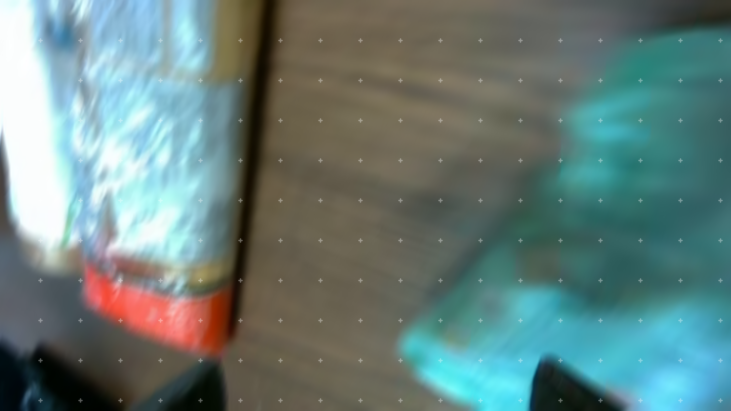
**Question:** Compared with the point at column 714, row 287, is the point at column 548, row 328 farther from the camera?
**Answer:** Yes.

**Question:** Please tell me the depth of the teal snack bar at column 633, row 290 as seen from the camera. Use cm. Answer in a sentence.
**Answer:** The distance from the camera to the teal snack bar at column 633, row 290 comes out to 12.6 centimeters.

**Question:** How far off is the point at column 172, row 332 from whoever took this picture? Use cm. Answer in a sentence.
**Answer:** The distance between the lens and the point at column 172, row 332 is 21.4 centimeters.

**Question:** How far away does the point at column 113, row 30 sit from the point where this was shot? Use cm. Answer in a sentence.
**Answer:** By my estimate, the point at column 113, row 30 is 13.1 centimeters from the camera.

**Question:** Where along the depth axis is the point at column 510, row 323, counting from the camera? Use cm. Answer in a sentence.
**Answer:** The distance from the camera to the point at column 510, row 323 is 15.0 centimeters.

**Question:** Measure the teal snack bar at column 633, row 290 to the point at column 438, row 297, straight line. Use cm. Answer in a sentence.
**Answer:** A straight line from the teal snack bar at column 633, row 290 to the point at column 438, row 297 would be 6.3 centimeters long.

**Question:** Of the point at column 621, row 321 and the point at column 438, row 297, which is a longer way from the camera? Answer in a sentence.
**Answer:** Comparing the point at column 621, row 321 with the point at column 438, row 297, the object at greater depth is the point at column 438, row 297.

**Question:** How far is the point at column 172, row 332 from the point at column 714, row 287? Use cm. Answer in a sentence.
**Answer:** The segment joining the point at column 172, row 332 and the point at column 714, row 287 has a length of 21.0 centimeters.

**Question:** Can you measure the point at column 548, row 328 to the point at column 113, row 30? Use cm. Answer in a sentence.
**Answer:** From the point at column 548, row 328 to the point at column 113, row 30 it is 15.8 centimeters.

